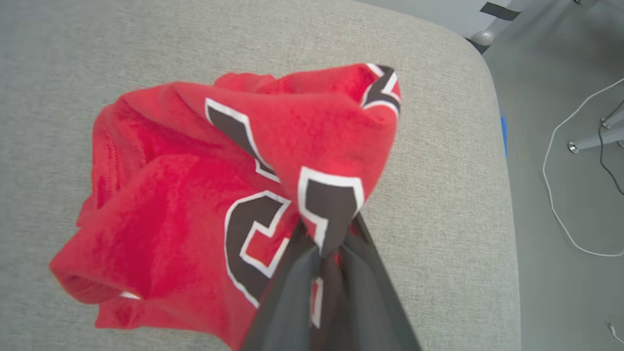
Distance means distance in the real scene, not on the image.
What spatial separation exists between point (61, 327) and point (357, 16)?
0.382 m

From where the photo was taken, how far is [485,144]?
0.894ft

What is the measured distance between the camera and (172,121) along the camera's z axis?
133 millimetres

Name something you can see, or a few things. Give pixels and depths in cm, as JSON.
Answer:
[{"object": "garment", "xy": [193, 200], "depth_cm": 14.7}]

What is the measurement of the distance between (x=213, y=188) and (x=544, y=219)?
3.298ft

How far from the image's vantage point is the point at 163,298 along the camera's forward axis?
0.147 m

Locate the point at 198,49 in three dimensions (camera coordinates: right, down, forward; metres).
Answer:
(-0.105, -0.116, 0.245)

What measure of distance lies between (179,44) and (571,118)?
1.289 meters

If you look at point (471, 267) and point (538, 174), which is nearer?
point (471, 267)

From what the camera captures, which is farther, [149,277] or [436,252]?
[436,252]

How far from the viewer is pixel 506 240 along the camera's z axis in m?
0.242

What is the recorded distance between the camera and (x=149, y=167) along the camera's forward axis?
0.145 meters

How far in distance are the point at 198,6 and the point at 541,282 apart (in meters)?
1.004

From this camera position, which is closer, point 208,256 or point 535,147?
point 208,256

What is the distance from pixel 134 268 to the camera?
13.9 cm

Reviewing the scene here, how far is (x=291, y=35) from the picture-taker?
270 mm

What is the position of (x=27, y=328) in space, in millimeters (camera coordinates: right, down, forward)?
(-190, 102, 168)

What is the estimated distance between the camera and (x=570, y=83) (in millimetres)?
993
